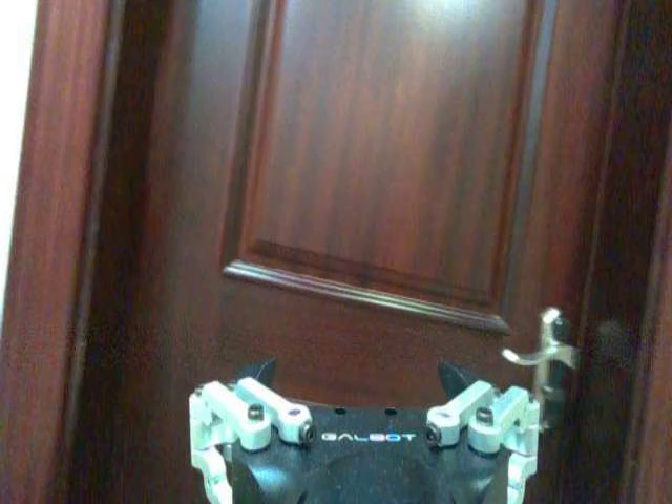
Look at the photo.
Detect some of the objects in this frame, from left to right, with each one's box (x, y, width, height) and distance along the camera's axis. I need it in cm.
1. brown wooden door: [108, 0, 514, 502]; 50.5 cm
2. silver door handle: [502, 308, 78, 120]; 49.0 cm

